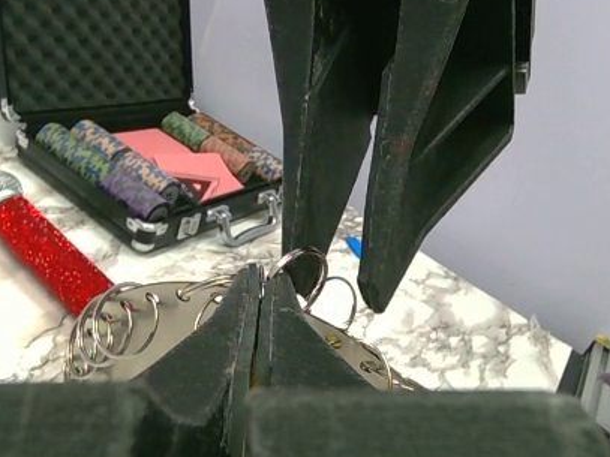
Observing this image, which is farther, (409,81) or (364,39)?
(364,39)

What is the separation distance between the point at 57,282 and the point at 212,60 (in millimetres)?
621

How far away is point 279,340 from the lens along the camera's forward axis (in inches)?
3.86

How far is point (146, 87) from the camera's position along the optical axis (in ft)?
2.586

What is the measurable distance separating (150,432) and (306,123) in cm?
12.0

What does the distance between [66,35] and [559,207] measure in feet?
2.102

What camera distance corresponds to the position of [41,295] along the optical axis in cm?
46.9

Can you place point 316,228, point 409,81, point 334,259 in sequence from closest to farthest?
point 409,81 < point 316,228 < point 334,259

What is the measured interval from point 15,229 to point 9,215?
16 mm

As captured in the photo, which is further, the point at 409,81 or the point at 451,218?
the point at 451,218

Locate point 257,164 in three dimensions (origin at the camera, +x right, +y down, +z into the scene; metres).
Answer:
(-0.062, -0.083, 0.756)

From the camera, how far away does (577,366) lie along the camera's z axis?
708mm

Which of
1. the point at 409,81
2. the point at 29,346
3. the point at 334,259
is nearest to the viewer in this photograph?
the point at 409,81

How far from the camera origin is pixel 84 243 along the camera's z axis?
54.9cm

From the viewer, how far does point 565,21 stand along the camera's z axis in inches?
27.44

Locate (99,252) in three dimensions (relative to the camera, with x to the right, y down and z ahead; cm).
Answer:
(-19.2, 2.2, 54.5)

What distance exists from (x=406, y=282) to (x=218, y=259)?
24.5 centimetres

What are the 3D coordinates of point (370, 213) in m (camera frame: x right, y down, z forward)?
(0.016, -0.004, 0.144)

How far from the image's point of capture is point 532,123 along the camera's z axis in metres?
0.746

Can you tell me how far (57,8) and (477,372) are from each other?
0.607 meters

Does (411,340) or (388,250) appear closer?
(388,250)

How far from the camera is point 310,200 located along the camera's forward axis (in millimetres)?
157

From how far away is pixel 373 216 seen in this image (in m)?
0.144
